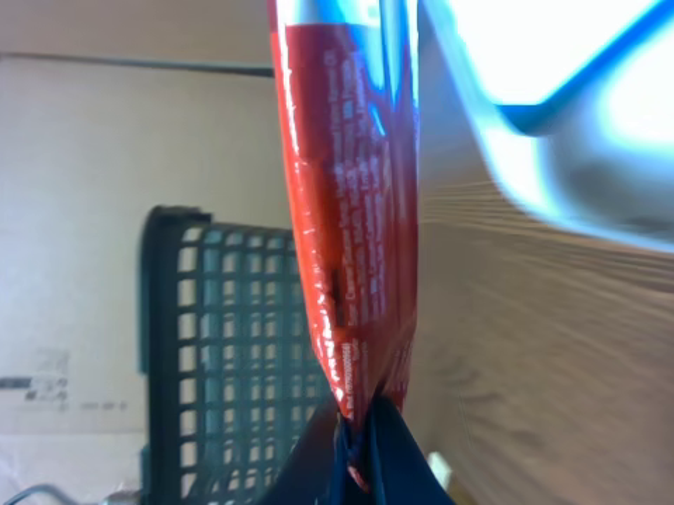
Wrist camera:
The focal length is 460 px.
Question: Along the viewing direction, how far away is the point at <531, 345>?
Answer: approximately 20.4 cm

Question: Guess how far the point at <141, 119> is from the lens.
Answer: approximately 87.9 cm

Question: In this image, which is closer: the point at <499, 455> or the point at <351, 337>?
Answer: the point at <351, 337>

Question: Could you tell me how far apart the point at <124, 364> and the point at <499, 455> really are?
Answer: approximately 85.2 cm

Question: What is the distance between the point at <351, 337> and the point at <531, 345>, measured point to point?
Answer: approximately 15.7 cm

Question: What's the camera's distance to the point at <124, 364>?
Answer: approximately 91.5 cm

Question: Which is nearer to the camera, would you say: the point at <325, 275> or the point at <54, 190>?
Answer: the point at <325, 275>

